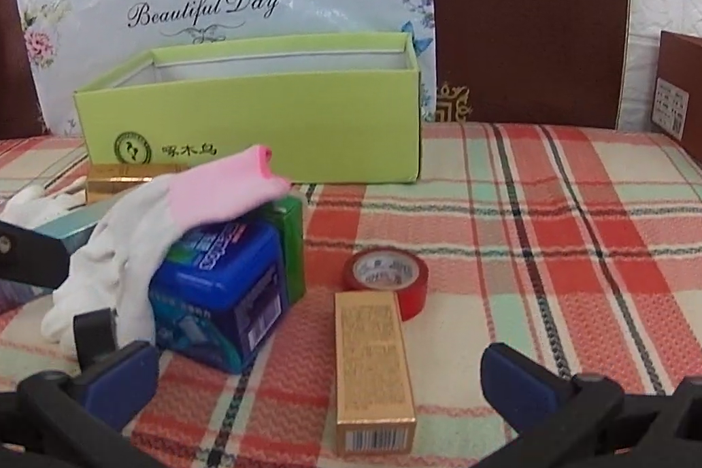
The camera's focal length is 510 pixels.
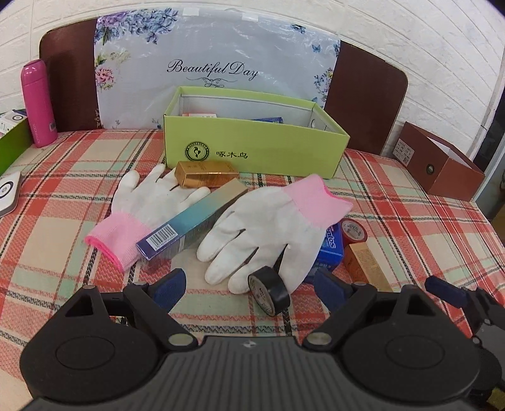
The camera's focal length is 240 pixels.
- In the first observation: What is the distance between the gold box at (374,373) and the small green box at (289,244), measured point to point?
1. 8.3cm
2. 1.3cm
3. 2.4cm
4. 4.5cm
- 1
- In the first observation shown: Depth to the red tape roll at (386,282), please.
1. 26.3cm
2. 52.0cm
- 1
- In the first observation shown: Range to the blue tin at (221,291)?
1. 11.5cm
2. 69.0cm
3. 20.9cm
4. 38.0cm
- 3
